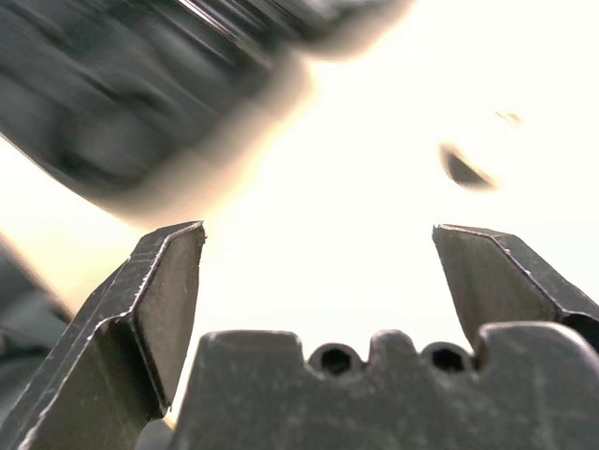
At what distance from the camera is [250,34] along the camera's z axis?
0.667 feet

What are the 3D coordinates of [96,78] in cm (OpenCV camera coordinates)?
(-9.5, -6.9, 17.6)

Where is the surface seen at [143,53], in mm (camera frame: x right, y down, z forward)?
(-76, -85, 185)

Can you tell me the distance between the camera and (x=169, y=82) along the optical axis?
0.18m

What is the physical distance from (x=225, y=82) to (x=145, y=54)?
41 millimetres

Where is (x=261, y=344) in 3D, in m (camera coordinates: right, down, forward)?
(-0.005, 0.018, 0.054)

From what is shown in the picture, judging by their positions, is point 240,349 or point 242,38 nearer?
point 240,349

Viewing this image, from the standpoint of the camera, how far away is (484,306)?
7.9cm

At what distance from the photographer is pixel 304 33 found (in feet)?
0.72

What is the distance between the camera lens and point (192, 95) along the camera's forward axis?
0.18 meters

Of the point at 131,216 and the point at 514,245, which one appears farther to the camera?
the point at 131,216

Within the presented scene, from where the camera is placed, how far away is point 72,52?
17.9 cm

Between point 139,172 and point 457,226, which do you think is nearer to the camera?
point 457,226

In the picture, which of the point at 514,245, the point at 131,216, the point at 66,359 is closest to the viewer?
the point at 66,359

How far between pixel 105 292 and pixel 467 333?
0.08 metres

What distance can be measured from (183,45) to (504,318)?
19.1cm

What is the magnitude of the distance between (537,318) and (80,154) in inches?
7.05

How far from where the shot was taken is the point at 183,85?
18.2cm

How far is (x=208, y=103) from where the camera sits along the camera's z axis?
189mm

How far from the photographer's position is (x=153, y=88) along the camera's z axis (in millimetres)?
176

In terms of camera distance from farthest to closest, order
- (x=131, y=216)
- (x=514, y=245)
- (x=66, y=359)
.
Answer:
(x=131, y=216) > (x=514, y=245) > (x=66, y=359)

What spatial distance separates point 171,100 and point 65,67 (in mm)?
55
